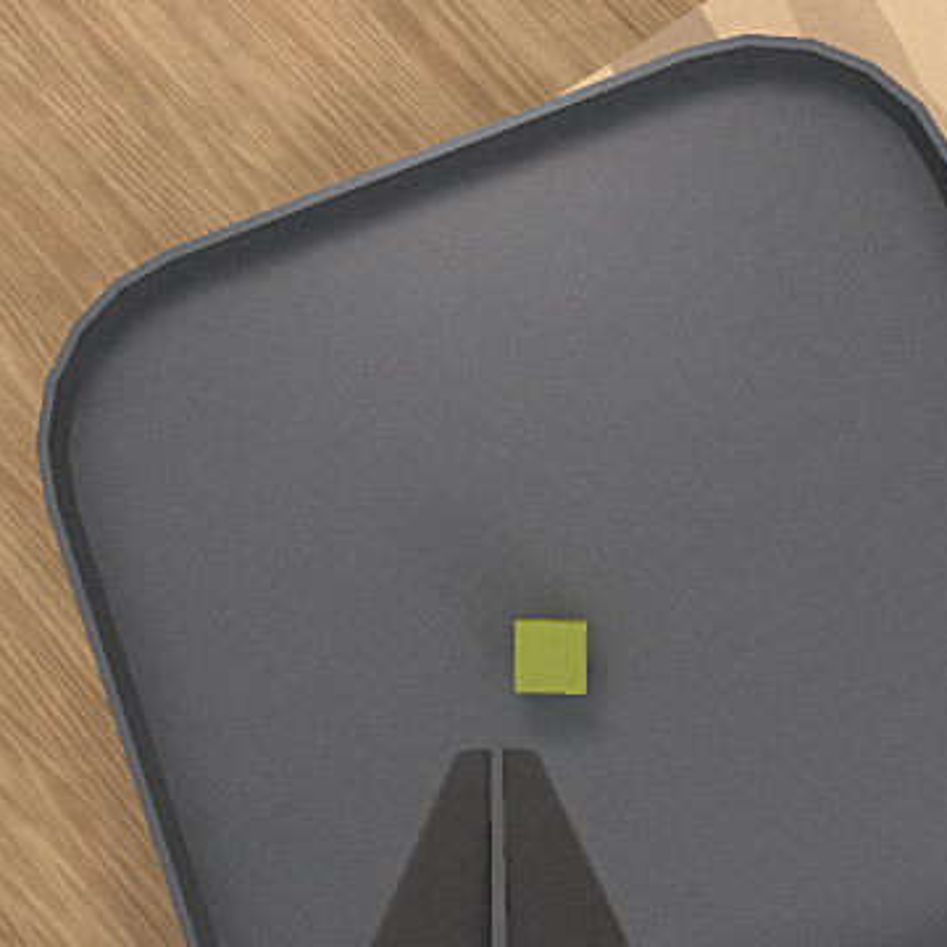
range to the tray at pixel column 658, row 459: 39 cm
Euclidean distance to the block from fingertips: 25 cm
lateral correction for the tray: right
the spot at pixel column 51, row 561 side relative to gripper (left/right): left
